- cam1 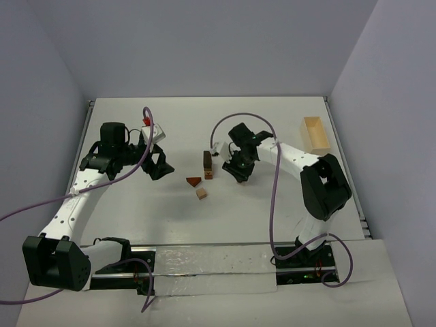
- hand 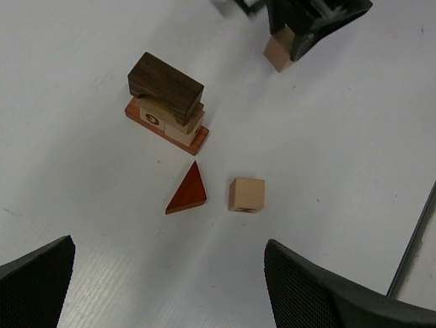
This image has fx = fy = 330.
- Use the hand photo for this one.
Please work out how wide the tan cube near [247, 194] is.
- About 0.035m.
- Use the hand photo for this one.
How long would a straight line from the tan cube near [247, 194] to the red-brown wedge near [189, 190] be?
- Estimated: 0.058m.
